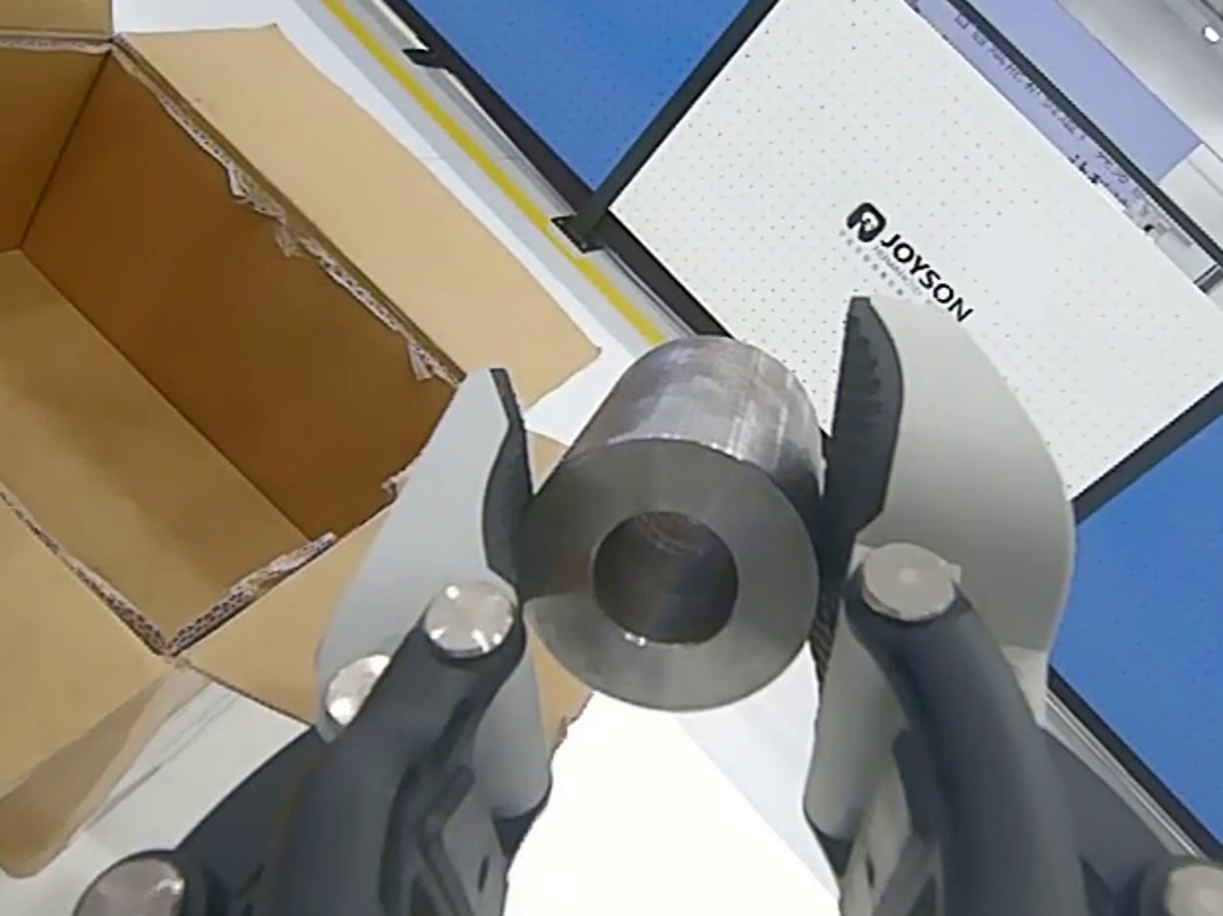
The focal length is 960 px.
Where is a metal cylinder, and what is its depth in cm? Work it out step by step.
Pixel: (668, 540)
Endpoints: (525, 520), (814, 526)
Apparent size = sqrt((814 - 525)^2 + (526 - 520)^2) = 289 px
Real size: about 3.4 cm
Depth = focal length * real size / apparent size = 960 * 3.4 / 289 = 11.3 cm
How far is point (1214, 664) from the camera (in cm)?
244.0
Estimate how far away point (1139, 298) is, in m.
2.344
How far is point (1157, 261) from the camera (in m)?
2.311
